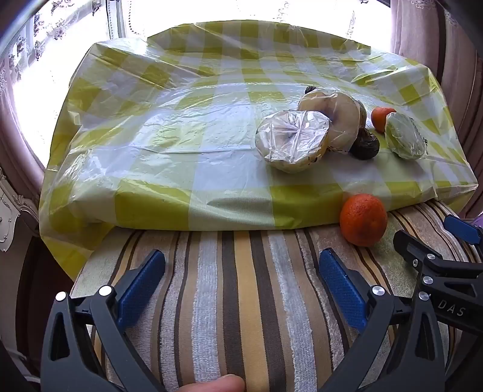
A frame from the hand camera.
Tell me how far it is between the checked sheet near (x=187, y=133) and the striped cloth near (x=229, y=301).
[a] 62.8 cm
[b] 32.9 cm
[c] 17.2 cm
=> c
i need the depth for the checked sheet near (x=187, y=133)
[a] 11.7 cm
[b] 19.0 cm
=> b
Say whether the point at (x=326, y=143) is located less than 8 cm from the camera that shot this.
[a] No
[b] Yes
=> a
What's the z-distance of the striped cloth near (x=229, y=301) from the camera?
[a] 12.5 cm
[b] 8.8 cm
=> b
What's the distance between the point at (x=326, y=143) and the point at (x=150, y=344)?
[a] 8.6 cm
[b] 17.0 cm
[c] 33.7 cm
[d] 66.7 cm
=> b
